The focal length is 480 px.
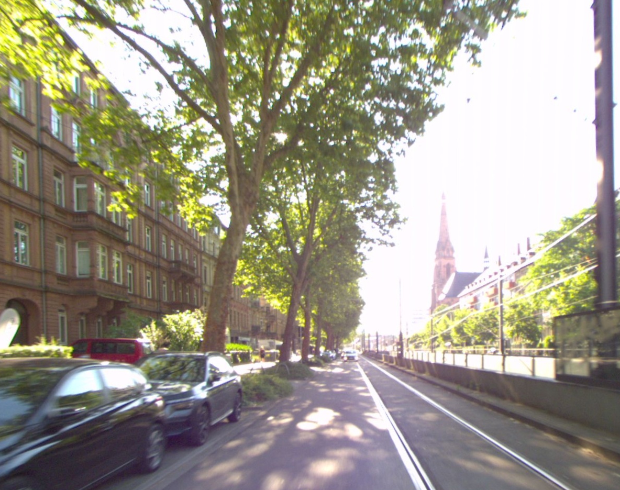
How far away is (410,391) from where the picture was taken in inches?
675

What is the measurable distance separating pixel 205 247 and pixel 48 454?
5228 cm

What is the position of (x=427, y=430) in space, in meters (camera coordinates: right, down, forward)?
(2.37, 3.65, 8.77)

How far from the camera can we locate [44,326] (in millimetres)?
26270

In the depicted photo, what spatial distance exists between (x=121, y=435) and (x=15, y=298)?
22.9 metres

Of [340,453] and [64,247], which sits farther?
[64,247]

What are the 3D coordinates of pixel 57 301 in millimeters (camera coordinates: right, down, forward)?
(-13248, 3287, 27429)

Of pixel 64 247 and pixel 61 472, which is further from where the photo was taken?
pixel 64 247

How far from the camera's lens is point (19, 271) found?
25.3m

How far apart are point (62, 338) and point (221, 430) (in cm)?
2206

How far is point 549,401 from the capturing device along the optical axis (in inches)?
315

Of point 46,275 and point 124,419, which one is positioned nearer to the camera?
point 124,419

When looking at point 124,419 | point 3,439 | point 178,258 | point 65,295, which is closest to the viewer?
point 3,439

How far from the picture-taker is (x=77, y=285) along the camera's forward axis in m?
29.2

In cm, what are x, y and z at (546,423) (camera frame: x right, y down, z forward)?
(453, 330, 810)

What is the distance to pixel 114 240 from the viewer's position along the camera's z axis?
32.2 metres

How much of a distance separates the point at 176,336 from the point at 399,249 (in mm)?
14825

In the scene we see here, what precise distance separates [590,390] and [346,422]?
5144mm

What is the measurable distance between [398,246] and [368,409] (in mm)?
18906

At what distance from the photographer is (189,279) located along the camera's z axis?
48042 mm

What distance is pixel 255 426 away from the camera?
10.2 m

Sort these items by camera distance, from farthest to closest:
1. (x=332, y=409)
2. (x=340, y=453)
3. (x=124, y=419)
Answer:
(x=332, y=409), (x=340, y=453), (x=124, y=419)

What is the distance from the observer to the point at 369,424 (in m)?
9.55
